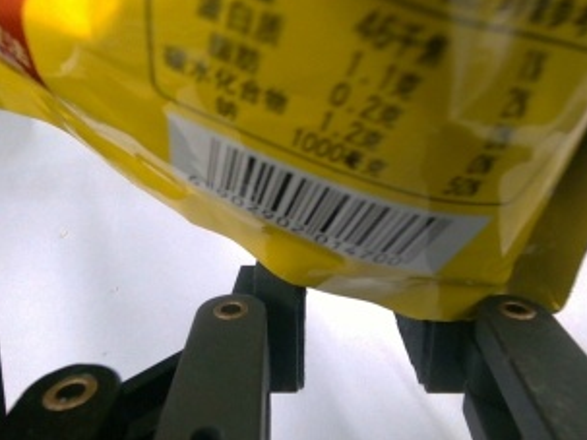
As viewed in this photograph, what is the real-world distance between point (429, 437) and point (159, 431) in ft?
0.345

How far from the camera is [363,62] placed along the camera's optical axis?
0.038 m

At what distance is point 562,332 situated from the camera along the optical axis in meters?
0.064

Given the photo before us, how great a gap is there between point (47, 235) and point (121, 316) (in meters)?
0.066

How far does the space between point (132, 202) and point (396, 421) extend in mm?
154

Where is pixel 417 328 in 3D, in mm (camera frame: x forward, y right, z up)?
(81, 24, -21)

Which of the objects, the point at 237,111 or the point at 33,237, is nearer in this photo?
the point at 237,111

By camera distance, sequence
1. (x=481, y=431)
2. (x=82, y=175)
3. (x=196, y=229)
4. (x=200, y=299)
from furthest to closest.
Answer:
(x=82, y=175) → (x=196, y=229) → (x=200, y=299) → (x=481, y=431)

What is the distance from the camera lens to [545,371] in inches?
2.22

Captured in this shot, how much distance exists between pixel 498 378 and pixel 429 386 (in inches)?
0.90

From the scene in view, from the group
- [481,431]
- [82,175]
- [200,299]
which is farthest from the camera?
[82,175]

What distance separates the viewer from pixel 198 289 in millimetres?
173

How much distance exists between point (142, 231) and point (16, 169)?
0.321 feet

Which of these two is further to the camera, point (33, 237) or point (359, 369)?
point (33, 237)

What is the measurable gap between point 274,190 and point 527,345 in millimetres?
45

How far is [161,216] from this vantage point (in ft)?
0.662

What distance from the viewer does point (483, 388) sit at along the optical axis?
0.231ft

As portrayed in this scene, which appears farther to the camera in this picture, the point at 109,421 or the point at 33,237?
the point at 33,237

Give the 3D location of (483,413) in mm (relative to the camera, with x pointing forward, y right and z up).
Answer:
(69, 32, -33)

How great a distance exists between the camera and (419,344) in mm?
81

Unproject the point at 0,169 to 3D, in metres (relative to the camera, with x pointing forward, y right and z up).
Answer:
(0.239, -0.161, 0.028)

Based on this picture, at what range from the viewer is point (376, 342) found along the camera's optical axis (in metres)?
0.148

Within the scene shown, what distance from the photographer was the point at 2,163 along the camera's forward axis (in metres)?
0.243
